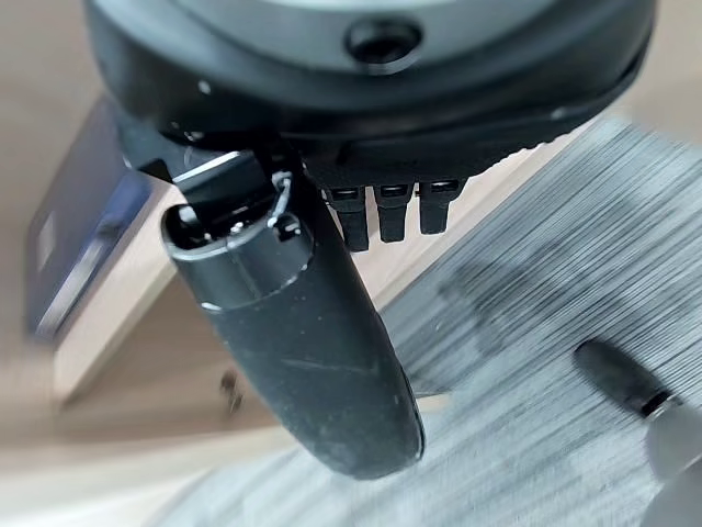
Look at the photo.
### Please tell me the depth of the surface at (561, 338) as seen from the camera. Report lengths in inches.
~21.5 inches

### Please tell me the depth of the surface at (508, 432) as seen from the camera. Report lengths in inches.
~22.1 inches

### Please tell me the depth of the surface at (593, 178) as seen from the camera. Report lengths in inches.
~22.2 inches

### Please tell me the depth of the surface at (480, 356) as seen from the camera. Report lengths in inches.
~23.9 inches

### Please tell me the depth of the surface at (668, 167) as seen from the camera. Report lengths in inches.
~20.1 inches

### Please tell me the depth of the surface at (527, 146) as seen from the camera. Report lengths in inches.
~2.4 inches

